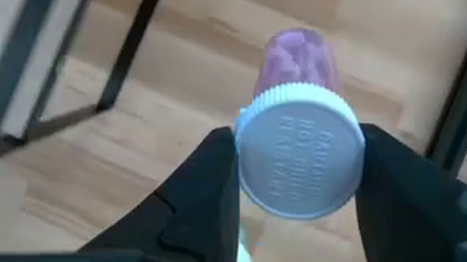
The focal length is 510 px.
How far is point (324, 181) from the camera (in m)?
0.098
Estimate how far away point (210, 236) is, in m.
0.065
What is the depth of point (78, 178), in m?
0.374
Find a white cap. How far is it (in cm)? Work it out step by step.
Position in the image: (299, 138)
Edge pixels: (299, 83), (299, 219)
Apparent span = 219 - 83 = 136 px
Physical span ≈ 2.7 cm
Depth = focal length * physical span / apparent span = 510 * 2.7 / 136 = 10.1 cm
